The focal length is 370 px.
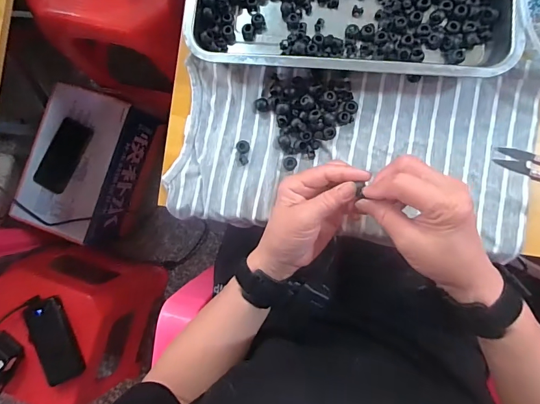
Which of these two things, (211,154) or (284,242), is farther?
(211,154)

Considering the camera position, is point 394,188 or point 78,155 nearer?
point 394,188

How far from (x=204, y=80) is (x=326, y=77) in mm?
145

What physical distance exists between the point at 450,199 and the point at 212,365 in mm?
273

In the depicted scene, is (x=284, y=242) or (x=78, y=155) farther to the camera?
(x=78, y=155)

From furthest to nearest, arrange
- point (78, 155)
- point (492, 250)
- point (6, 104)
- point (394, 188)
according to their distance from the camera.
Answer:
point (6, 104) > point (78, 155) > point (492, 250) > point (394, 188)

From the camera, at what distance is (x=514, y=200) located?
0.413 m

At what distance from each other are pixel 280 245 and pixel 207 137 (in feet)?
0.523

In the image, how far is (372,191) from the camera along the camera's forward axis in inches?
13.42

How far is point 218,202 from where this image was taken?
43.6cm

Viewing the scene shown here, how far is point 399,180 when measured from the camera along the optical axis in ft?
1.047

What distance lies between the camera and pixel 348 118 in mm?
417

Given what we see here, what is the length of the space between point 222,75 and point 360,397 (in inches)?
16.18

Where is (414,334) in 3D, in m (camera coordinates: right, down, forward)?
(0.165, 0.151, 0.463)

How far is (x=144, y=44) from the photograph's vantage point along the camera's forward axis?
1.921 feet

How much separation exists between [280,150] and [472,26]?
9.57 inches

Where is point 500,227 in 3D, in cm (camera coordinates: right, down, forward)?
(24.0, 2.5, 41.7)

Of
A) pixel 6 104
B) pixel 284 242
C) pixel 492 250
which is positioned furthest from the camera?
pixel 6 104

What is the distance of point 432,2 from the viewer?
410 mm

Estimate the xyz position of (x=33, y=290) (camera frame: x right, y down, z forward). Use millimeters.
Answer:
(-486, 179, 748)

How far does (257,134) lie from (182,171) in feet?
0.327

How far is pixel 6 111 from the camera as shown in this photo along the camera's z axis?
0.950 meters

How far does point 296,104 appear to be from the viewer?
41.4cm
